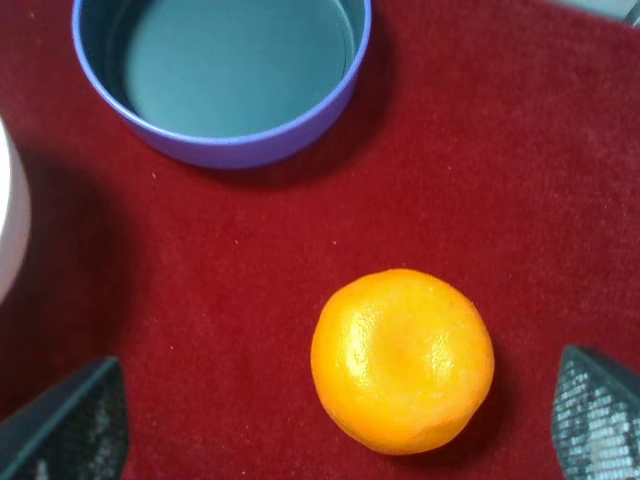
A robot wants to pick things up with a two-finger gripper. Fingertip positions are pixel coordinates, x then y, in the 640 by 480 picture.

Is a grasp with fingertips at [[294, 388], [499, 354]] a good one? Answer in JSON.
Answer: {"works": true}

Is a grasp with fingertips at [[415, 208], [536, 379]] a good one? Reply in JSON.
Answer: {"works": false, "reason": "slips"}

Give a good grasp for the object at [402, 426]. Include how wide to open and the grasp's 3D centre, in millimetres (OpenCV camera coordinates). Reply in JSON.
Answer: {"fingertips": [[334, 275], [463, 455]], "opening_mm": 90, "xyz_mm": [31, 51, 257]}

